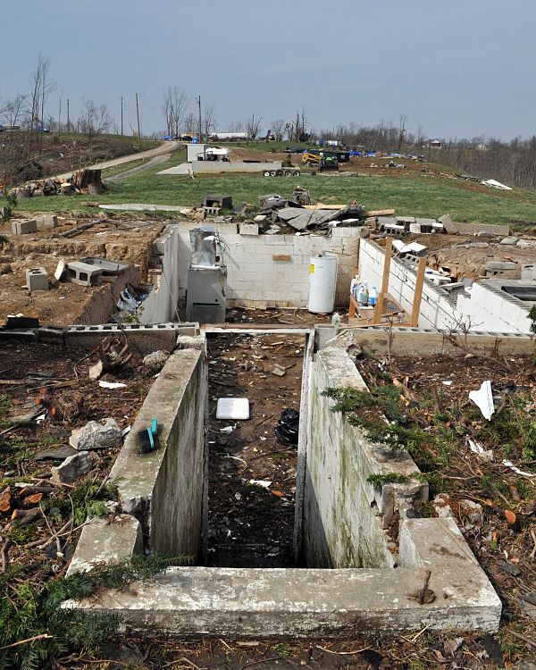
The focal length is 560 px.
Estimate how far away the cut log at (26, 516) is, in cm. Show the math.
Endpoints: (11, 517), (42, 515)
Real span ≈ 18.1 cm
Span in the image = √((42 - 11)² + (517 - 515)²) = 31 px
Depth = focal length × real span / span in the image = 560 × 18.1 / 31 = 327.0 cm
